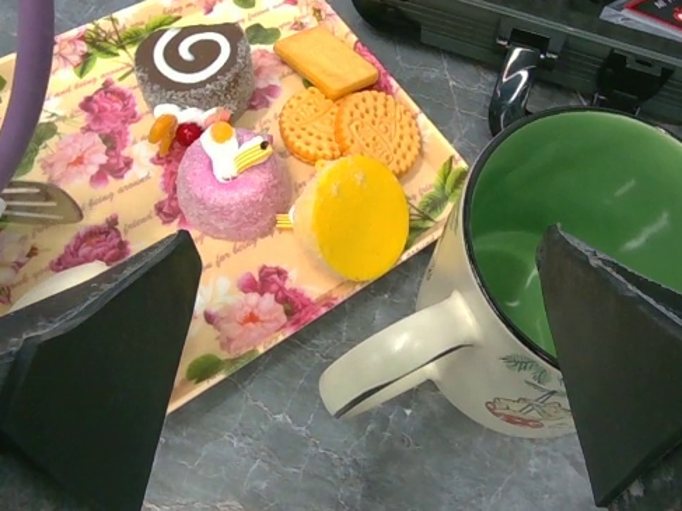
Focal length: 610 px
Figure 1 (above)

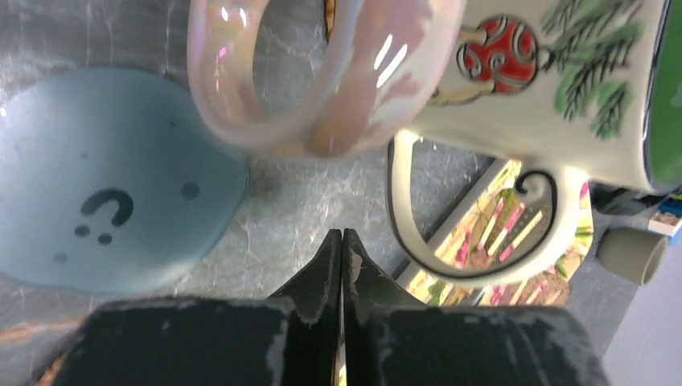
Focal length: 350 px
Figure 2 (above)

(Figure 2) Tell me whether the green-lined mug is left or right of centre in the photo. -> Right.
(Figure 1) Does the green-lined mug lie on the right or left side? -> Right.
